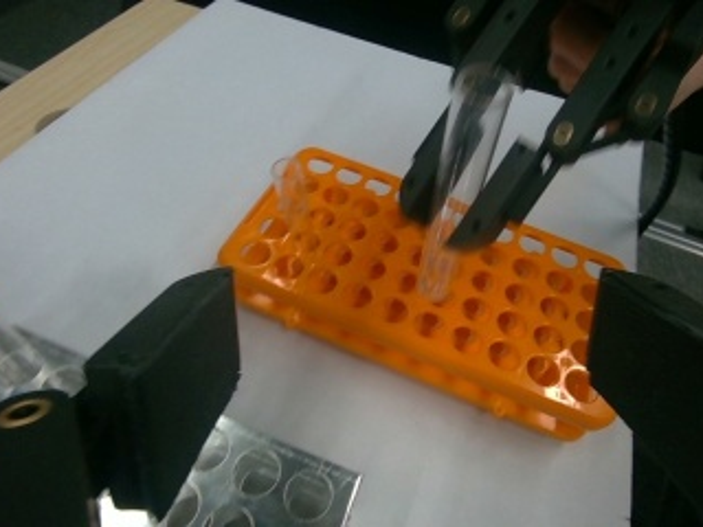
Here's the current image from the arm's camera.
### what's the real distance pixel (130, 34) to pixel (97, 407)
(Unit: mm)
Around 597 mm

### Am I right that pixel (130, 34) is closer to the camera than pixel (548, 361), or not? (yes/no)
No

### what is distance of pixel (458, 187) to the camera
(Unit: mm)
Around 142 mm

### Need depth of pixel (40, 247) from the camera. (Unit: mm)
Around 342 mm

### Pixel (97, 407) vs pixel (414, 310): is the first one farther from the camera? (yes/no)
No

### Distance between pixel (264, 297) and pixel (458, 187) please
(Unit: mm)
Around 190 mm

